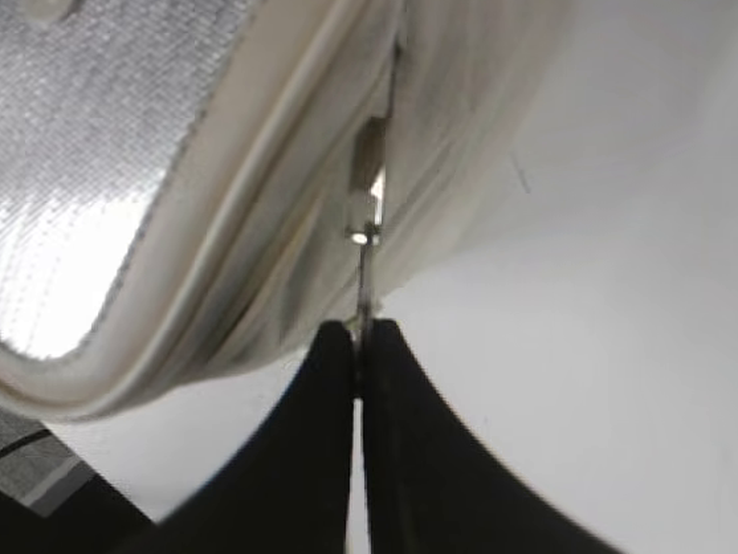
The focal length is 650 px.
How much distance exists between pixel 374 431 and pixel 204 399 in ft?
0.689

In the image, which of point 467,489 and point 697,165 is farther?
point 697,165

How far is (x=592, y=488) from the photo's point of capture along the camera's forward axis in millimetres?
221

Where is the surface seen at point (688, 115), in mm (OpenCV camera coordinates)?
(92, -46, 187)

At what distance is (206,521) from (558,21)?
181 mm

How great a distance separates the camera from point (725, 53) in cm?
18.0

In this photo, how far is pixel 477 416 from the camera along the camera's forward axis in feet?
0.765

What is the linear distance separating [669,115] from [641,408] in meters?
0.091

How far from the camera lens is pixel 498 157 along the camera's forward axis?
21.2 centimetres

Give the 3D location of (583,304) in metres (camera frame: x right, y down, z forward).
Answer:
(0.069, 0.009, 0.210)

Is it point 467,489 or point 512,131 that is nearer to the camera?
point 467,489

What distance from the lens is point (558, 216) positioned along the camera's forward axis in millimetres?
208

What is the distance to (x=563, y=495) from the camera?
0.739 ft

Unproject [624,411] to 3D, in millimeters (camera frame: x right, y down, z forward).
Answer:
(81, 43, 211)

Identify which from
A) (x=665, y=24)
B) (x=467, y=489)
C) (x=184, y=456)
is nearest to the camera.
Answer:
(x=467, y=489)

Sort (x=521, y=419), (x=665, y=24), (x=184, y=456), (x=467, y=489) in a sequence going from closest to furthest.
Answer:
(x=467, y=489)
(x=665, y=24)
(x=521, y=419)
(x=184, y=456)

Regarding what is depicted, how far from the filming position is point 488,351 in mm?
227

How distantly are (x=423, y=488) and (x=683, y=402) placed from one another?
0.526ft

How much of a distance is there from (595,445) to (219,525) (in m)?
0.179

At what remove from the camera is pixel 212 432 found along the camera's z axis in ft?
0.943

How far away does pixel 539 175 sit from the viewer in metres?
0.207

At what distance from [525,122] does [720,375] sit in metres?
0.096

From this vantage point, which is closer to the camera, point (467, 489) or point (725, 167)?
point (467, 489)
